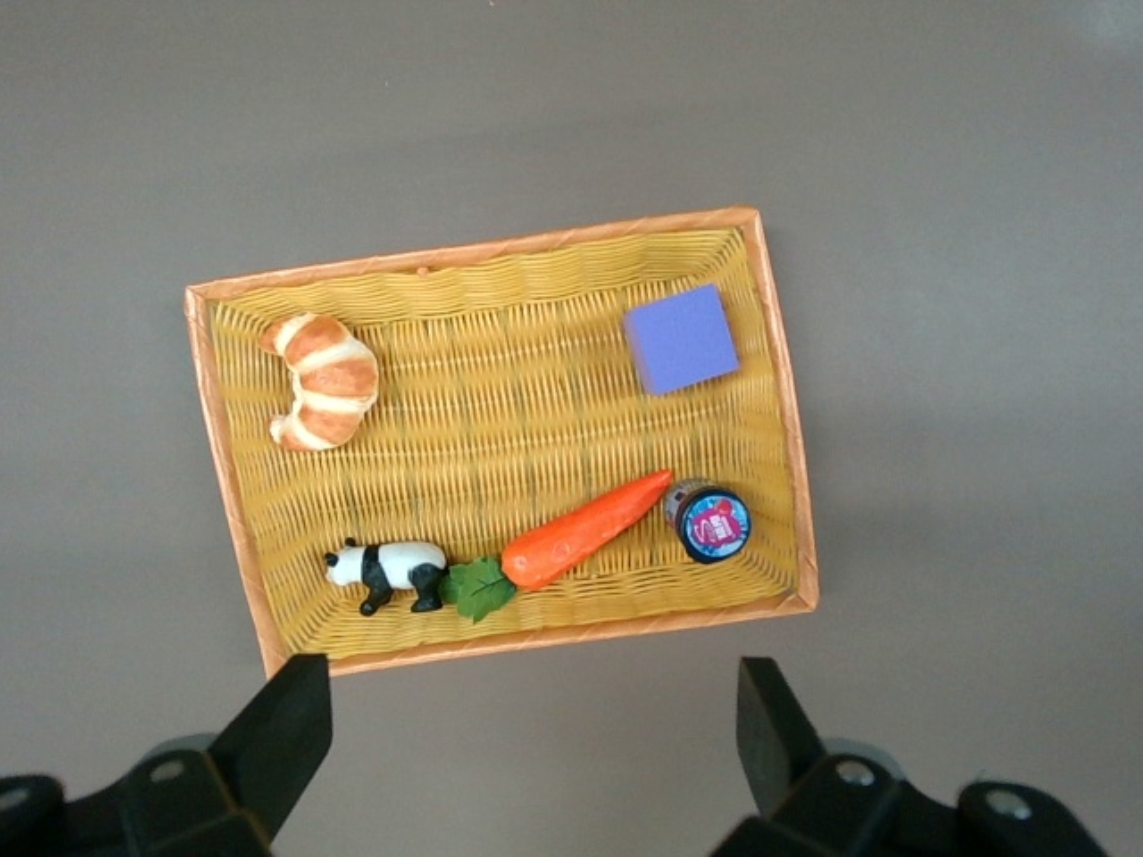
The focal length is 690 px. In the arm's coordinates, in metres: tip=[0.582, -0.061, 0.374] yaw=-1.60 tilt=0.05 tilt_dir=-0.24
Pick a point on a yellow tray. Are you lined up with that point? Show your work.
Yellow tray: at (520, 411)
Spot straight below the gripper: (560, 495)
Offset right in the picture ≈ -0.030 m
Offset up in the picture ≈ 0.066 m
Picture right, in the arm's axes = (cos(yaw), sin(yaw)) = (cos(-1.60), sin(-1.60)) = (-0.029, -1.000)
Picture up, in the arm's axes = (-sin(yaw), cos(yaw)) = (1.000, -0.029)
Move = offset right × picture right + offset up × picture up = -0.030 × (-0.029, -1.000) + 0.066 × (1.000, -0.029) = (0.067, 0.028) m
Target = tip + move = (0.582, -0.061) + (0.067, 0.028) = (0.649, -0.033) m
Length of the move = √(0.067² + 0.028²) = 0.073 m
Lined up (within 0.02 m)? 0.073 ≥ 0.02, so no
